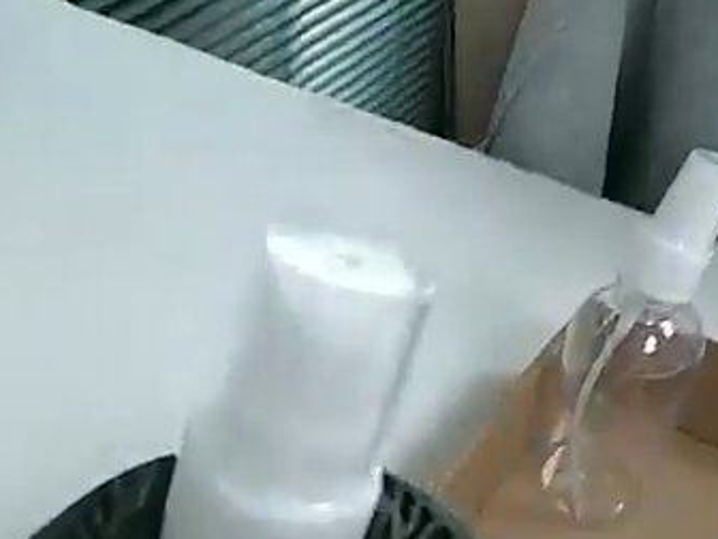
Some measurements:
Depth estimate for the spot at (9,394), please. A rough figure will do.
approx. 0.39 m
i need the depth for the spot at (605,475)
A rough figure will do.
approx. 0.35 m
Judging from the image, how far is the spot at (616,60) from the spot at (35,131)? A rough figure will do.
approx. 0.31 m
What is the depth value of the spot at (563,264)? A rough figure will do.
approx. 0.47 m
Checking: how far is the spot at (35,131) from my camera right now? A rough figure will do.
approx. 0.54 m
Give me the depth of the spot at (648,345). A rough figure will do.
approx. 0.30 m
